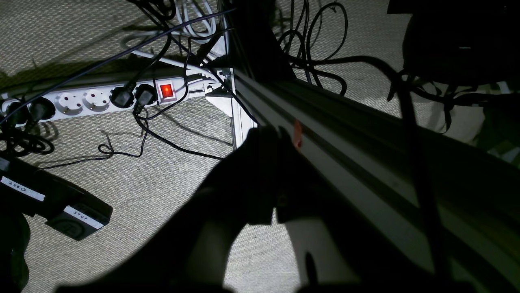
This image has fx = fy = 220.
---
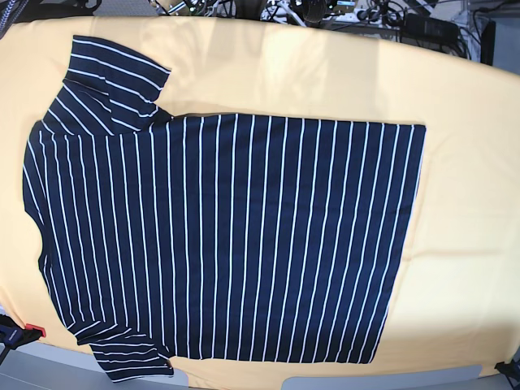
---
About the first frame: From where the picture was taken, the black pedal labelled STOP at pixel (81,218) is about 57 centimetres away.
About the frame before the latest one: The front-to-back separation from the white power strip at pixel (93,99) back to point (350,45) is 23 centimetres.
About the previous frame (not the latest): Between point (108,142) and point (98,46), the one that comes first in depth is point (98,46).
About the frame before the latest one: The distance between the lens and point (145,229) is 70 centimetres.
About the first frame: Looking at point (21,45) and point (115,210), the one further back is point (115,210).
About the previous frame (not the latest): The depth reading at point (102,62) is 45 centimetres.
